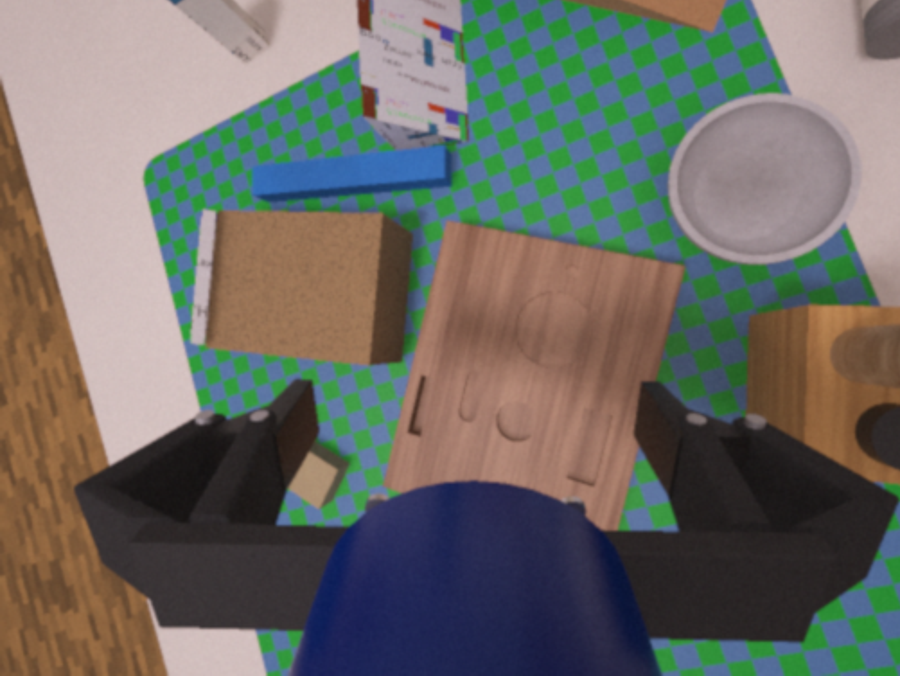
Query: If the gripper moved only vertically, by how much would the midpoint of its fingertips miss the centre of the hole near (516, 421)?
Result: 0.022 m.
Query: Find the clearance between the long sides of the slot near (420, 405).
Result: 0.009 m.
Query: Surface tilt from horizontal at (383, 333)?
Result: 90 degrees.
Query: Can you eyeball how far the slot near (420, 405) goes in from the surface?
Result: 0.010 m.
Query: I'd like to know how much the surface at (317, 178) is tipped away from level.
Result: 1 degree.
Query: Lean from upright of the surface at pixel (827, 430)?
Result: 90 degrees.
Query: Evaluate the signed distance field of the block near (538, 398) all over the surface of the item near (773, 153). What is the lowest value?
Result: 0.011 m.
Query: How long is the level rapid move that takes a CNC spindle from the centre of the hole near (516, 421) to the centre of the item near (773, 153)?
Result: 0.174 m.
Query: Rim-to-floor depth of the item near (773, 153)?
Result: 0.023 m.
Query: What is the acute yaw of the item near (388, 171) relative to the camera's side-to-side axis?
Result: 0 degrees.
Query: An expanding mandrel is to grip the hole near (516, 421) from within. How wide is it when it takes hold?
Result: 0.023 m.
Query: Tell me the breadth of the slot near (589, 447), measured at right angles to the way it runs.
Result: 0.015 m.
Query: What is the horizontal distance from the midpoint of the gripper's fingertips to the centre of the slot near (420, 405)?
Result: 0.060 m.
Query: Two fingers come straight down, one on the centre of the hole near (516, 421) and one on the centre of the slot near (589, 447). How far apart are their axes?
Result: 0.041 m.
